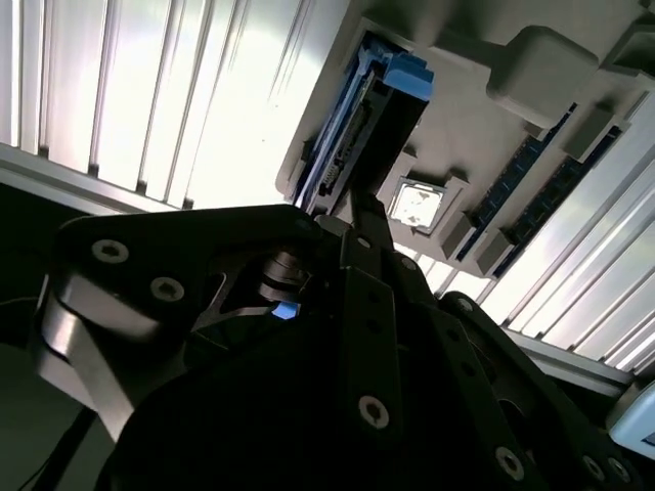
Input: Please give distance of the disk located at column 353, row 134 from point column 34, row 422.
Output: 158.3 centimetres
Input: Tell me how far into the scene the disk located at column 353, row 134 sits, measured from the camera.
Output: 15.5 centimetres
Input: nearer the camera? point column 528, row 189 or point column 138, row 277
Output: Point column 138, row 277
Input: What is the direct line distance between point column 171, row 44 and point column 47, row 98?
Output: 10.8 centimetres
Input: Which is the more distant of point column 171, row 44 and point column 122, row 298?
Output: Point column 171, row 44
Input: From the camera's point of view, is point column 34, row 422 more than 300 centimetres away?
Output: No
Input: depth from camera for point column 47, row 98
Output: 30.0 centimetres
